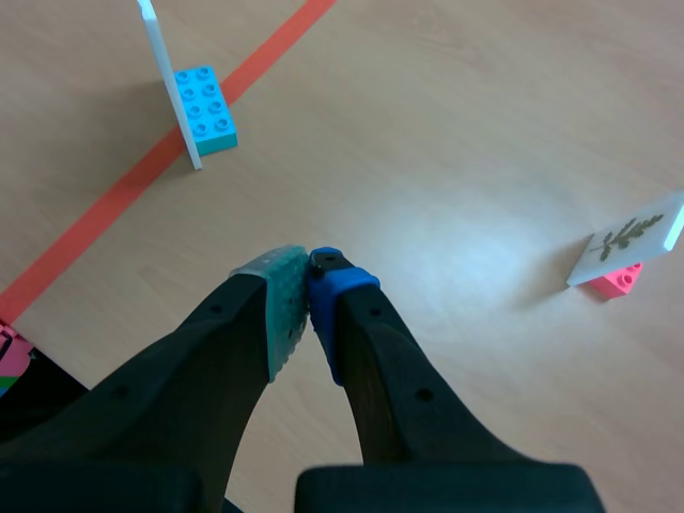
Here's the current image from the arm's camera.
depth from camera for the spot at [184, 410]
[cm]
7.4

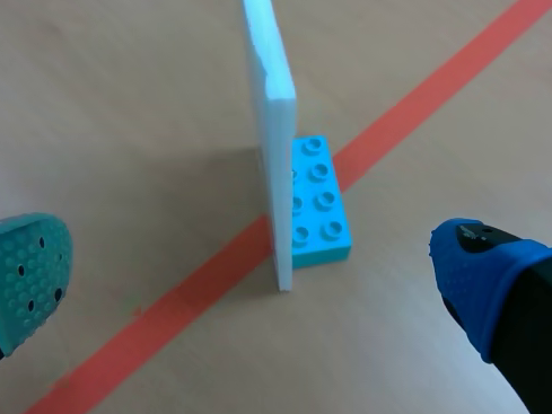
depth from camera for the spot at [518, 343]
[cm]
8.2

